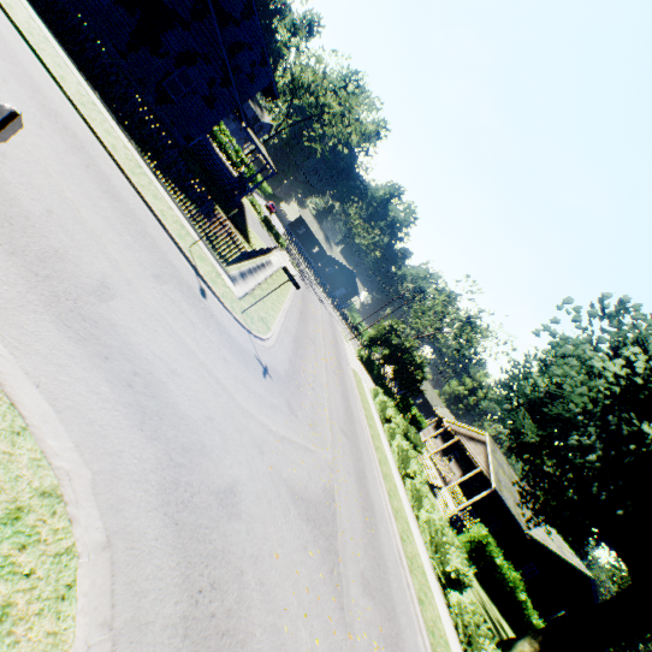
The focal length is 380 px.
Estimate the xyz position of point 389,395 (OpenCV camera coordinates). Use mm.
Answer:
(7906, 8742, 50900)

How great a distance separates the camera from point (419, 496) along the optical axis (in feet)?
71.7

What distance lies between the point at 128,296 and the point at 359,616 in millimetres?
8661

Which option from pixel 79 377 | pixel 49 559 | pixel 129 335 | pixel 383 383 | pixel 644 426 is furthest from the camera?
pixel 383 383

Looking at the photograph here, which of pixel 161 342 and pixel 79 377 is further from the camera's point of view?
pixel 161 342

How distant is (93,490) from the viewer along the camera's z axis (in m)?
4.61

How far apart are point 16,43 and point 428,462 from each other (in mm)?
39072

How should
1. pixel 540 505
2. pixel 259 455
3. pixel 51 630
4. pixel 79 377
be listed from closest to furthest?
pixel 51 630
pixel 79 377
pixel 259 455
pixel 540 505

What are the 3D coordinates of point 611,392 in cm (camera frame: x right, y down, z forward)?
(1165, 267, 1680)

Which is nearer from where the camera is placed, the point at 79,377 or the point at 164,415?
the point at 79,377

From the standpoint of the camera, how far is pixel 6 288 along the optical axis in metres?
5.11

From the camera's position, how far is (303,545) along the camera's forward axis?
8573mm

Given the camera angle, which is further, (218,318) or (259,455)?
(218,318)

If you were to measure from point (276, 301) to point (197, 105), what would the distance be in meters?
11.8

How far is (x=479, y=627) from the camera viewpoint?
1515 centimetres

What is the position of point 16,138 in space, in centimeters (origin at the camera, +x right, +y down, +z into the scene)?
(-648, -391, 741)

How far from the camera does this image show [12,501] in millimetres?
3647

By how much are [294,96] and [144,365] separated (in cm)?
5876

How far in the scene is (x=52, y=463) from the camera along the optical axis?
4.22m

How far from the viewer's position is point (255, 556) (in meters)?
6.80

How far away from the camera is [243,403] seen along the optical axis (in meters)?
9.98

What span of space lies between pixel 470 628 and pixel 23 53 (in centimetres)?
2390

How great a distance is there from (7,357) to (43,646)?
305 cm
